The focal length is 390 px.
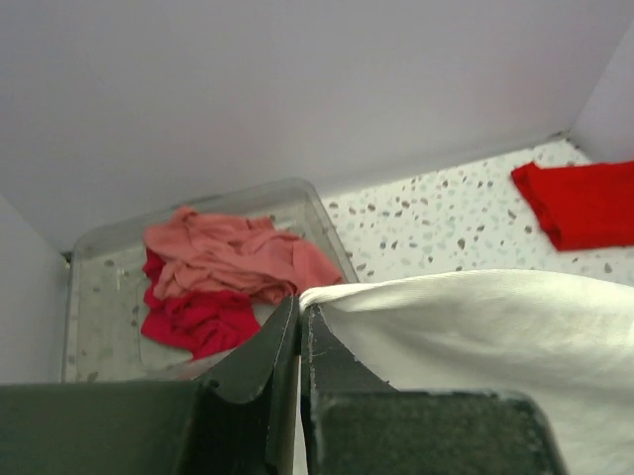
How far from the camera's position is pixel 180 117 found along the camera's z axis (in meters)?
0.61

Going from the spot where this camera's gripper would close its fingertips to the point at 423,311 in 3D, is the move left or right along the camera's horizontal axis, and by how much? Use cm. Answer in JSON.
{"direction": "right", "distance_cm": 4.8}

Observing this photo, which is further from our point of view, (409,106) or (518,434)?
(409,106)

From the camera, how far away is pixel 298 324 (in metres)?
0.12

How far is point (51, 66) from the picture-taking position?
0.50m

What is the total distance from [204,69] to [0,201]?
0.39 m

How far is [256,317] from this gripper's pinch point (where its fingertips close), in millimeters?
517

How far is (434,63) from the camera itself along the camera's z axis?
68.5 cm

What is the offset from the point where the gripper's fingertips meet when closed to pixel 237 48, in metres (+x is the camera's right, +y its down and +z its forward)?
(-0.118, -0.304, 0.411)

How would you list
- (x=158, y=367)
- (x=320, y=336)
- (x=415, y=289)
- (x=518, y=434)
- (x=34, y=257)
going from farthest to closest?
(x=34, y=257) → (x=158, y=367) → (x=415, y=289) → (x=320, y=336) → (x=518, y=434)

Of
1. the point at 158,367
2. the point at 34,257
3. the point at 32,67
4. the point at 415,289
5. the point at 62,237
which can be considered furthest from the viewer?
the point at 62,237

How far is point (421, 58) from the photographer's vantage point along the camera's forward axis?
2.197ft

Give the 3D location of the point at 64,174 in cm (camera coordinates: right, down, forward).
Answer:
(-41.9, -10.7, 61.9)

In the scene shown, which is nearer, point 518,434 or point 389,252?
point 518,434

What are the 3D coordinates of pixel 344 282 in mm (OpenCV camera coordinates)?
(32, 65, 602)

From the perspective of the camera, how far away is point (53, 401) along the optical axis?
1.29 inches

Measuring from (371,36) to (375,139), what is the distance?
204mm

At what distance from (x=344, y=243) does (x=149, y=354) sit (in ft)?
1.26

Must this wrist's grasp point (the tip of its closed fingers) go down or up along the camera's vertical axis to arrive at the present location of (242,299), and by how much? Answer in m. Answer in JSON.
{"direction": "down", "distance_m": 0.069}

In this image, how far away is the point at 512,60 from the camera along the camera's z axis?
2.411 ft

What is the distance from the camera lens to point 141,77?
546 millimetres

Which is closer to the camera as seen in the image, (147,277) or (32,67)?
(32,67)

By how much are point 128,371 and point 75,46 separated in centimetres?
46.5

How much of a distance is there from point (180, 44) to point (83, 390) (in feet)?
1.97

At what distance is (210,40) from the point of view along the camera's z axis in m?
0.54

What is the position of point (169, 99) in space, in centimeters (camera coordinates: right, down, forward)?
(-23.4, -21.5, 58.4)

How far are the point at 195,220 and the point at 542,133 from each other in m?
0.82
